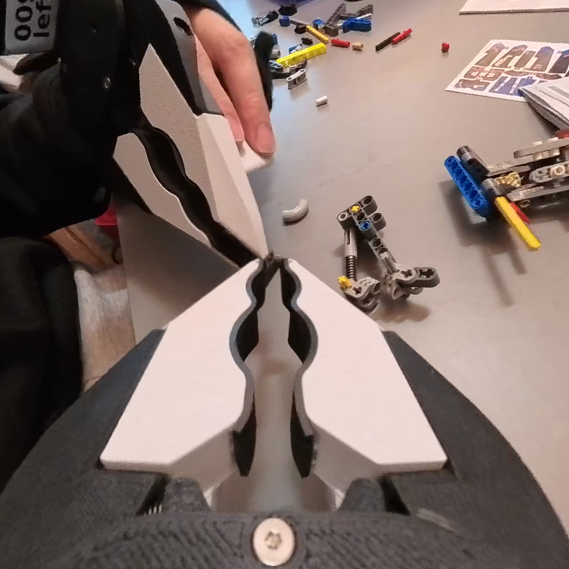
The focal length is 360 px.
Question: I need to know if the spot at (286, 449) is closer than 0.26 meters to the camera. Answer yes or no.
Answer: yes

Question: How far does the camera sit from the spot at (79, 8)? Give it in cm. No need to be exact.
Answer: I'd say 17 centimeters.

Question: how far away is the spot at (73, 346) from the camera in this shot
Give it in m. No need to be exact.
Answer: Estimated at 0.28 meters.

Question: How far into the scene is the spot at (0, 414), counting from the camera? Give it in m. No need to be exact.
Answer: I'd say 0.21 meters.

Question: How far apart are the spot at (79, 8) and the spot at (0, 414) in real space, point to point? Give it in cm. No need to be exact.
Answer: roughly 23 centimeters

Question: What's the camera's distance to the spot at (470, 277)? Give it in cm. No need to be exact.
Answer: It's 20 centimeters away.

